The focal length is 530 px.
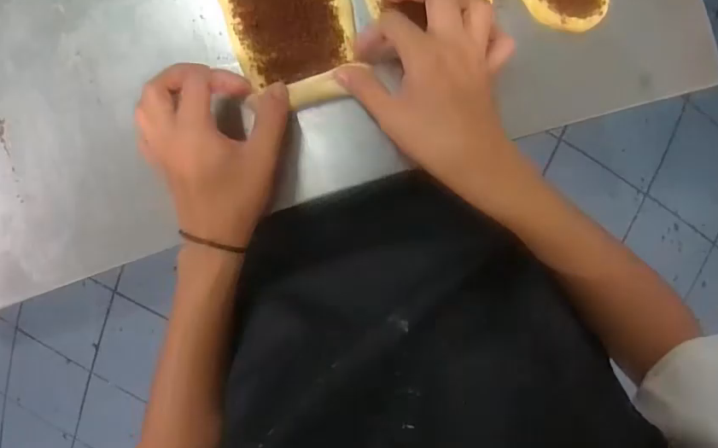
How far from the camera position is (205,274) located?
1.096 ft

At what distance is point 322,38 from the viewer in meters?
0.358

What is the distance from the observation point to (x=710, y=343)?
0.301 meters

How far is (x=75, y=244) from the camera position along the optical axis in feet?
1.299

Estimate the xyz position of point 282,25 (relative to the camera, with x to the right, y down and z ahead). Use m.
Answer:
(-0.053, -0.144, 0.358)

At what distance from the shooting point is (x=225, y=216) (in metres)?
0.327

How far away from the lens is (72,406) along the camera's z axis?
56.59 inches

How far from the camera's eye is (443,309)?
1.001 feet

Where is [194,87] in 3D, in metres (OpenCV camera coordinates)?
(-0.106, -0.090, 0.325)

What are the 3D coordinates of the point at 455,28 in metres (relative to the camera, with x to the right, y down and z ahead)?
(0.061, -0.121, 0.307)

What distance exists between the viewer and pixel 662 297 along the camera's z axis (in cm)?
33.4

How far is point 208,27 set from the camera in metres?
0.365
